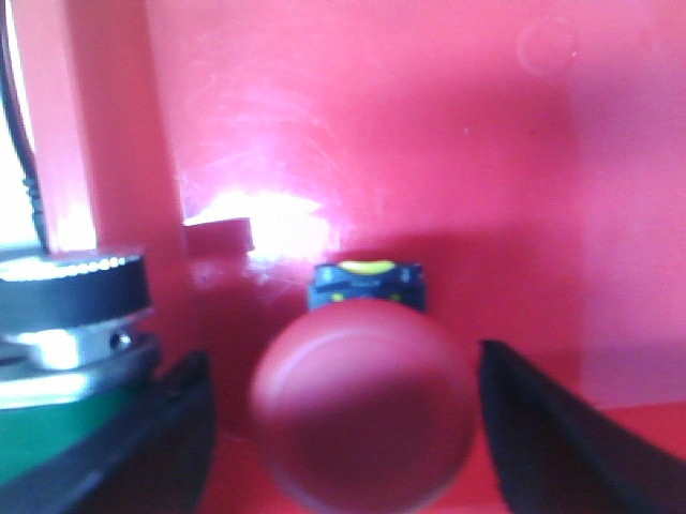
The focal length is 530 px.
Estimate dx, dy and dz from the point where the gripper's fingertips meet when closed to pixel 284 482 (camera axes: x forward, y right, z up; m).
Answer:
(-0.027, -0.012, -0.008)

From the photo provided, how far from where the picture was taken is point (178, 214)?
0.534 ft

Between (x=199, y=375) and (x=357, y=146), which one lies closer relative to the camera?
(x=199, y=375)

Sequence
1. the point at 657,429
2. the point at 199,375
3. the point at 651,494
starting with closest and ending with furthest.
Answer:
1. the point at 651,494
2. the point at 199,375
3. the point at 657,429

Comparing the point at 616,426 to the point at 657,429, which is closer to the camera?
the point at 616,426

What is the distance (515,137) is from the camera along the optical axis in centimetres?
15.9

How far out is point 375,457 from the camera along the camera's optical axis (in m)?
0.09

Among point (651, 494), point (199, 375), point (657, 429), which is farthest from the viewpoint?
point (657, 429)

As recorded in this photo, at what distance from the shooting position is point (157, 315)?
5.92 inches

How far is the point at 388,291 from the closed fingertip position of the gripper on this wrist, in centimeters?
2.4

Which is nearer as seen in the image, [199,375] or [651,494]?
[651,494]

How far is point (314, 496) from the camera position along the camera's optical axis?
0.09 m

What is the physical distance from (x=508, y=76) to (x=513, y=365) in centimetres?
9.1

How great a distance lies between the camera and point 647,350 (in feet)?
0.53

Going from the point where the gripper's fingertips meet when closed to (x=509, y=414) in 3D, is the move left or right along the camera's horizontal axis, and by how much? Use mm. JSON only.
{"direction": "right", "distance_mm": 32}

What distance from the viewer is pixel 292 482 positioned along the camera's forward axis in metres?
0.09

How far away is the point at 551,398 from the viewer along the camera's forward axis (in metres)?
0.09

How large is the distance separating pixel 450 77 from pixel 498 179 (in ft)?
0.11

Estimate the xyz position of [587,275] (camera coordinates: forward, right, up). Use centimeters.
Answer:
(16.2, 7.6, -0.9)

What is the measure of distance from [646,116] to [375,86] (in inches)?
3.17

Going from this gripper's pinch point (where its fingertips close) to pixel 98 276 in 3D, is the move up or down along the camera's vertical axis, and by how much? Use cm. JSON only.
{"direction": "up", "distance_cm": 2.6}

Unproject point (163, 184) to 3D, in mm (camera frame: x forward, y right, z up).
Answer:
(158, -53, 18)

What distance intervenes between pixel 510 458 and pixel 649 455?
4.3 cm

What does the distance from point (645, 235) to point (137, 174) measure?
15.0 centimetres

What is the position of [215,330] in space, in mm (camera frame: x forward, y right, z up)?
(167, -39, -27)

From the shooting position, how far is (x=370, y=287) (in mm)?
124

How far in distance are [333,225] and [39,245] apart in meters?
0.09
